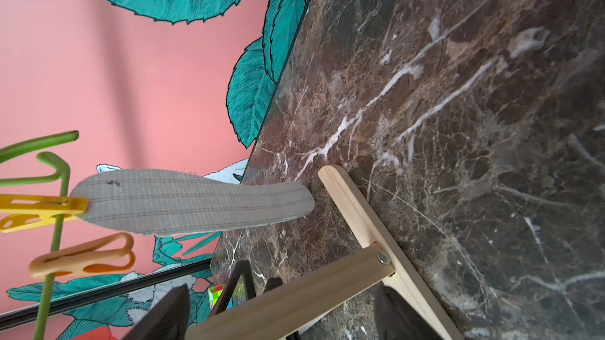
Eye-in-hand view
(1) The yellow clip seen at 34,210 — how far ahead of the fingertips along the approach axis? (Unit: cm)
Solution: 6.8 centimetres
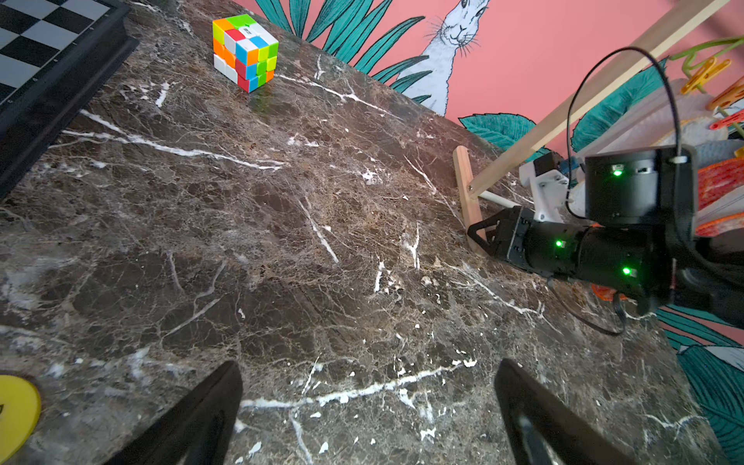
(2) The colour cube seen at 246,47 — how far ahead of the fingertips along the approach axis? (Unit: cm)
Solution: 31.0 centimetres
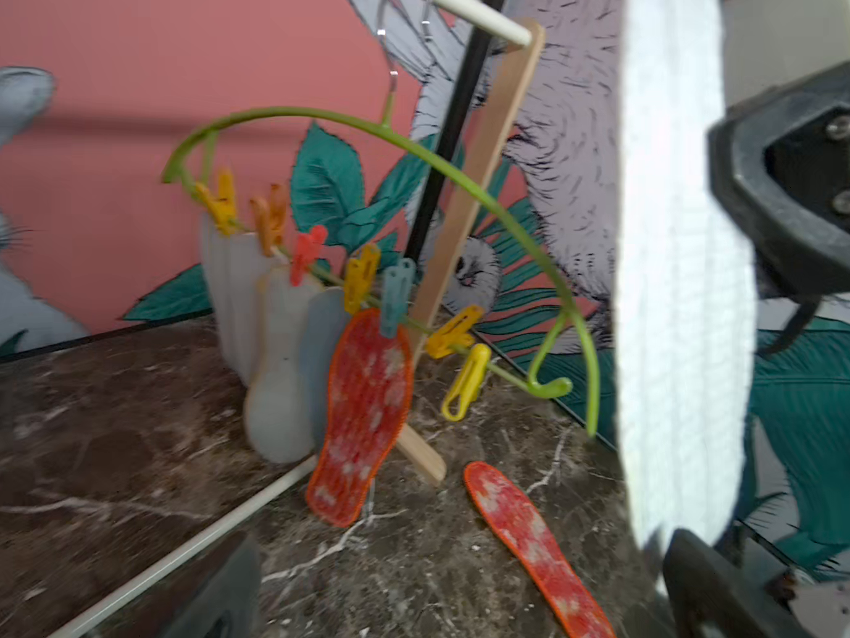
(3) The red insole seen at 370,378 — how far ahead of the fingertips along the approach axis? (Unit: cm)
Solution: 22.3 centimetres
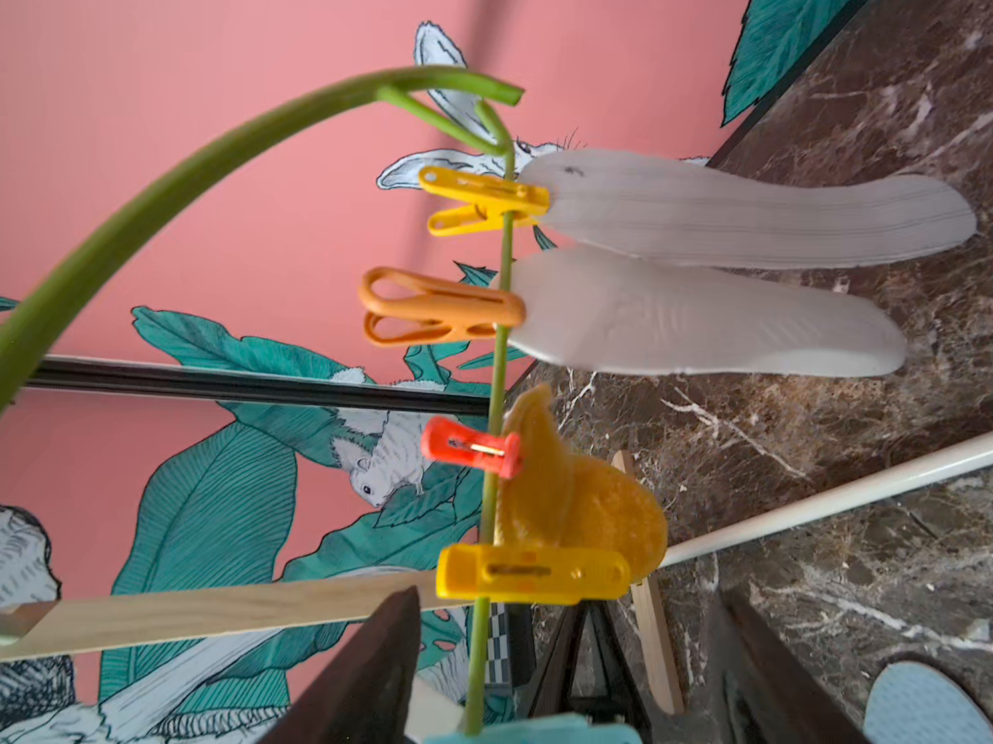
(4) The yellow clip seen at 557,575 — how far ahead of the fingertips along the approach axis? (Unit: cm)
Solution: 2.1 centimetres
